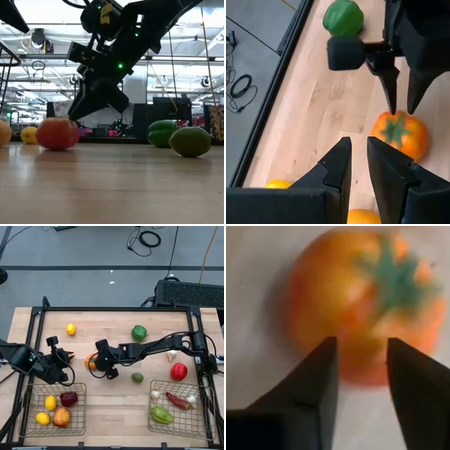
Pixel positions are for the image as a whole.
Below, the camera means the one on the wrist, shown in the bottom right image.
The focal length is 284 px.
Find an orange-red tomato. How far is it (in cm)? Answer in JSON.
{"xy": [362, 309], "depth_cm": 11.6}
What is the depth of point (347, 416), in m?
0.166
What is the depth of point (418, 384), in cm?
7.4
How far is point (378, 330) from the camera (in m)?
0.116
